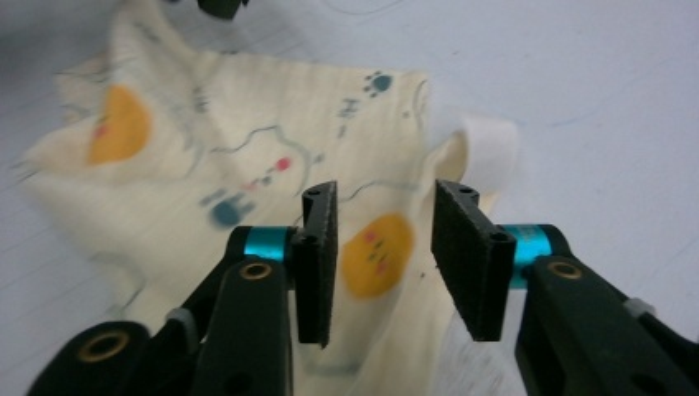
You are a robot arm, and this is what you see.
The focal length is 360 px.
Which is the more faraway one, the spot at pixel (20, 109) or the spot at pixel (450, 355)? The spot at pixel (20, 109)
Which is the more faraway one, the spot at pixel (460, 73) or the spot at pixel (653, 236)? The spot at pixel (460, 73)
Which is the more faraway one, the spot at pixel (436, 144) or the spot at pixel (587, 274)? The spot at pixel (436, 144)
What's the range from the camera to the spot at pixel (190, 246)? 166 millimetres
